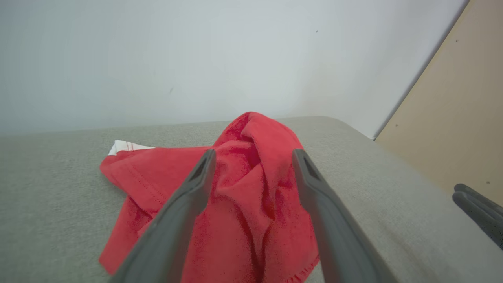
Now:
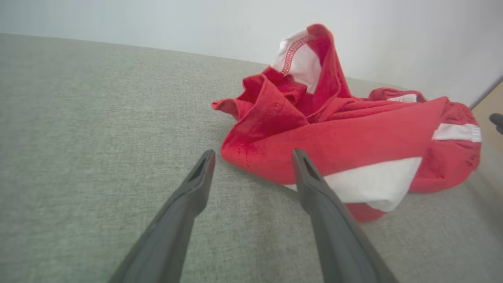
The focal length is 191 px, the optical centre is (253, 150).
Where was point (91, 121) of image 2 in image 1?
out of view
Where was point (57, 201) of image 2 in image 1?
out of view
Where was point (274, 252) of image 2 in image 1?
out of view
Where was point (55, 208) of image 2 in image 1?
out of view
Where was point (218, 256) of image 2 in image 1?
out of view
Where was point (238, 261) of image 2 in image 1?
out of view
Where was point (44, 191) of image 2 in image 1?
out of view
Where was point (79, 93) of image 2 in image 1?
out of view
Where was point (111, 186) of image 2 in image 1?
out of view
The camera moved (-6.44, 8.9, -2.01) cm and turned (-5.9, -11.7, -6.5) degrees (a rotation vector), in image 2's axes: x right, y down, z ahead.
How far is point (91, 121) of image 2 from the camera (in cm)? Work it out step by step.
In image 1: out of view, so can't triangulate
Estimated depth: about 14.3 cm
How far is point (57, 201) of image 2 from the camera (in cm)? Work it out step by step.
In image 1: out of view, so can't triangulate
Estimated depth: about 10.0 cm
